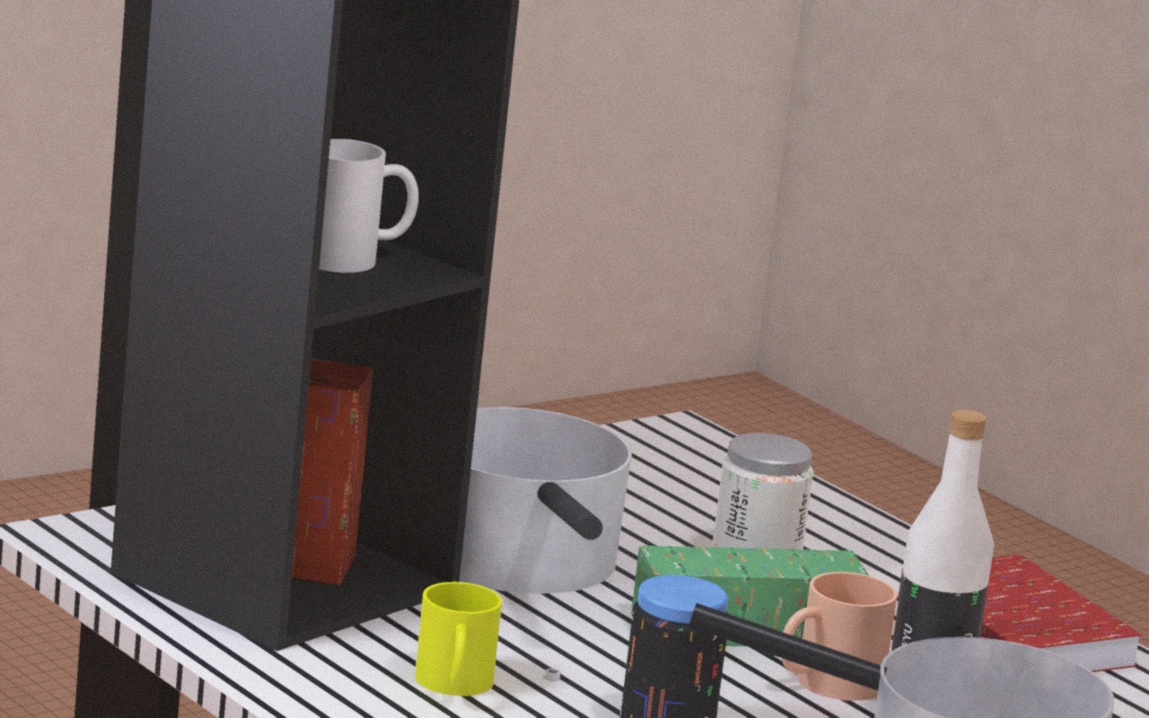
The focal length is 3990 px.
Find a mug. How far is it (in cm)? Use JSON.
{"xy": [458, 638], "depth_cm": 348.9}
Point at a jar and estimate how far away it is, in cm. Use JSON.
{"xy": [764, 493], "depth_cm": 382.4}
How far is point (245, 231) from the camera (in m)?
3.514
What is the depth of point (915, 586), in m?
3.497
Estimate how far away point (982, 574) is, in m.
3.493
